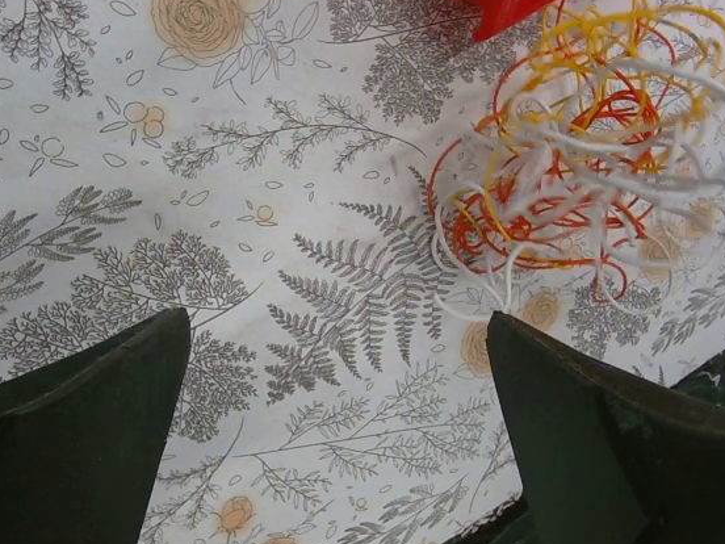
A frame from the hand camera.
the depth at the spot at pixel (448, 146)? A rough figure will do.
28 cm

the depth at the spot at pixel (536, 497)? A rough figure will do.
12 cm

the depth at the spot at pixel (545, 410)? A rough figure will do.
11 cm

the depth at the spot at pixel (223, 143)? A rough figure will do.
23 cm

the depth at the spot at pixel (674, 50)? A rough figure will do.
33 cm

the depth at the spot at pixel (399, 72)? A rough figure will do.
26 cm

